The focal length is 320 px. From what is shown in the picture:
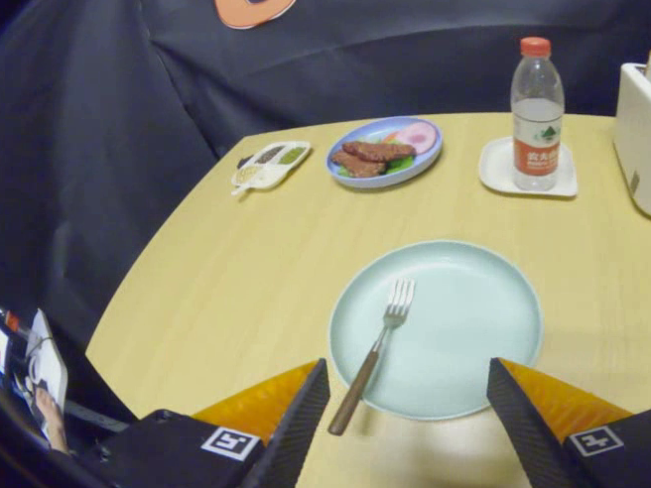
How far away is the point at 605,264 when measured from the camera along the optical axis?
0.248 metres

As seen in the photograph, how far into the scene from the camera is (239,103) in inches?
35.18

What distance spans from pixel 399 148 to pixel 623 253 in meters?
0.393

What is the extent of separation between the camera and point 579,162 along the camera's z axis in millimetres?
352

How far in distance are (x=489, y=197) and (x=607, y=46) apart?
51.8 centimetres

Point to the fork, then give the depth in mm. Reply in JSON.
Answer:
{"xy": [374, 354], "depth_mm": 277}

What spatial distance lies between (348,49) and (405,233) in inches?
22.28

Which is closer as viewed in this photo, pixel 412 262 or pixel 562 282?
pixel 562 282

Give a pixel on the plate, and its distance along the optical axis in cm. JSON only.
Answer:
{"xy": [461, 331], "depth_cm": 28.0}

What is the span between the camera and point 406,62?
60.3cm

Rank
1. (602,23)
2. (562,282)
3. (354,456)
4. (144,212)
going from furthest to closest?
(144,212), (602,23), (562,282), (354,456)

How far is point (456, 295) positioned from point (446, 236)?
101 mm

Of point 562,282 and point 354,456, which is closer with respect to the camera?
point 354,456

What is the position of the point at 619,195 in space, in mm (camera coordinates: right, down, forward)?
(381, -71, 284)

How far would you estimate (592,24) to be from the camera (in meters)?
0.305

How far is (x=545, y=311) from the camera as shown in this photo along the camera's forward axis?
0.254 meters

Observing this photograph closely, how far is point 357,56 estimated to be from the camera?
0.638 m

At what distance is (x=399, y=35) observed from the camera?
553 mm

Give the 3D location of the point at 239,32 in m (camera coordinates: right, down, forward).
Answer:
(-0.301, -0.662, 0.688)
